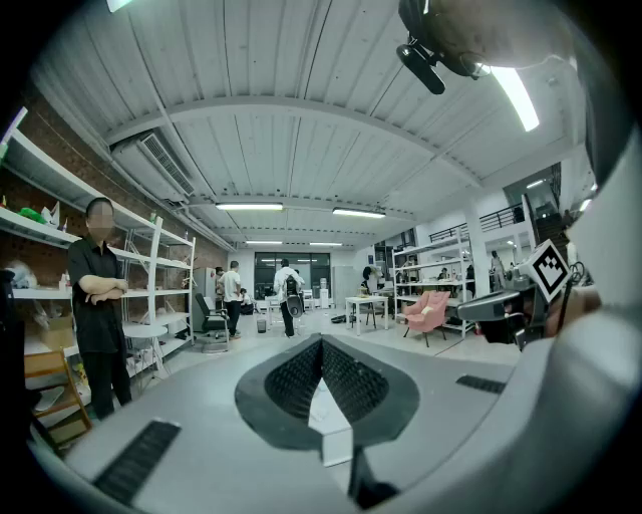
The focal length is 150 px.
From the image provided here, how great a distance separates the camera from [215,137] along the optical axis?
1.33 m

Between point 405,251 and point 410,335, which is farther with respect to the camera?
point 405,251

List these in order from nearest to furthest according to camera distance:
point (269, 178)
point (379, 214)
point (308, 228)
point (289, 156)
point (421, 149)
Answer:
1. point (421, 149)
2. point (289, 156)
3. point (269, 178)
4. point (379, 214)
5. point (308, 228)

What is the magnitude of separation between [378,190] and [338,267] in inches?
152.26

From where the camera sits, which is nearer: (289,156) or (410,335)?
(289,156)

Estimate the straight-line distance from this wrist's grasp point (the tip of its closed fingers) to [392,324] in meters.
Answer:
4.08

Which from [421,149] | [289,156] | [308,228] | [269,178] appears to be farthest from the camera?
[308,228]

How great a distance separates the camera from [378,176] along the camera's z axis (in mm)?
2302

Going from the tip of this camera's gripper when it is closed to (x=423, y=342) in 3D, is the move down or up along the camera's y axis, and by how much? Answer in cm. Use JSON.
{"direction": "down", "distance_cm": 138.3}

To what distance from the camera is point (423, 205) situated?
3169 mm

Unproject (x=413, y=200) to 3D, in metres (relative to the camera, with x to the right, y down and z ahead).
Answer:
(2.154, -1.368, 2.973)

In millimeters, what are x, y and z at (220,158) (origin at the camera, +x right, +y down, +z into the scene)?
(-1412, -1470, 1697)

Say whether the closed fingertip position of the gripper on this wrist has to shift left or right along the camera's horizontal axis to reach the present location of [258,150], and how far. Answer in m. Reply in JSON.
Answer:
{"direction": "left", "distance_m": 0.824}

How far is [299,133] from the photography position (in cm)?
149.7

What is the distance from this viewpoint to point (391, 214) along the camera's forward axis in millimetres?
3500

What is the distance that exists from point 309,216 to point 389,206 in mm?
2040

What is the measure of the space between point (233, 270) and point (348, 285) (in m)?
4.50

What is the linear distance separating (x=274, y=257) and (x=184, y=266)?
3956mm

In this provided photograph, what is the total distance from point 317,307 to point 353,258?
2.58m

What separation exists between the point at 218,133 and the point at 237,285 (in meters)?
2.55

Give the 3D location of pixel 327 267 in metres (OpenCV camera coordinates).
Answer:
(0.352, 0.289, 6.086)

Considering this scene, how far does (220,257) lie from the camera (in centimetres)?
508.4

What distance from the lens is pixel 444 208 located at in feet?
10.02

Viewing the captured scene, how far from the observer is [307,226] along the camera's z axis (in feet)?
15.19

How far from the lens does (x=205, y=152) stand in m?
1.52

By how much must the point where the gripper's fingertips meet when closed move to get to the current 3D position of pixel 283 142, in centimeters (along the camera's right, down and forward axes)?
(-46.0, -157.0, 151.0)

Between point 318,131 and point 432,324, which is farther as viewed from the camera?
point 432,324
